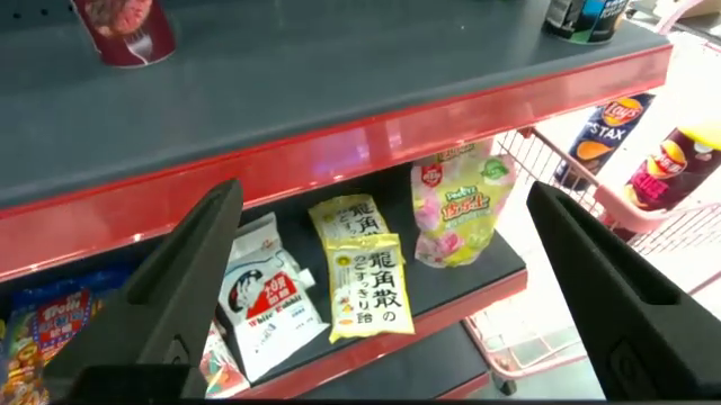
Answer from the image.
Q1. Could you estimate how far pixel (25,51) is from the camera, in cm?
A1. 36 cm from the camera.

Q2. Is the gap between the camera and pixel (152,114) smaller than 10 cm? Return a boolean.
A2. false

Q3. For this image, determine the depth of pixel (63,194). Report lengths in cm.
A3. That's 22 cm.

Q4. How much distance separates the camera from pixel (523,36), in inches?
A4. It's about 14 in away.

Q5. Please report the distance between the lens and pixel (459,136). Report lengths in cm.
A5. Somewhere near 30 cm.

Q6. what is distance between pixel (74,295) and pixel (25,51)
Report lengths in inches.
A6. 15 in

